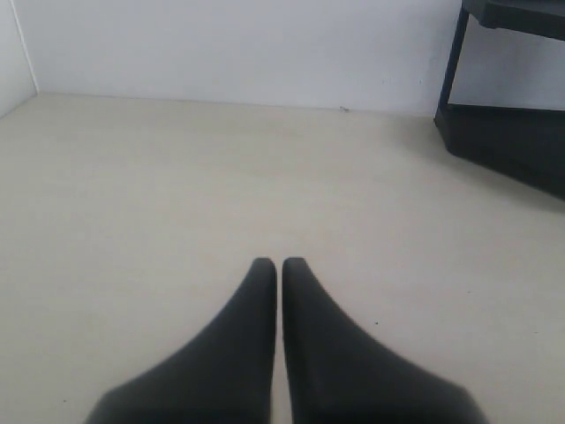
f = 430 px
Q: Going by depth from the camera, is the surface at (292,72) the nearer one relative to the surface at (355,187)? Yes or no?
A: no
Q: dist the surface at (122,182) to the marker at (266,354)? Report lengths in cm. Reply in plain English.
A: There isn't a marker in this view.
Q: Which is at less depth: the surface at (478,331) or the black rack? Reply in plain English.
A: Looks like the surface at (478,331).
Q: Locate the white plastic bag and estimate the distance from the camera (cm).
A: I can't see the white plastic bag here.
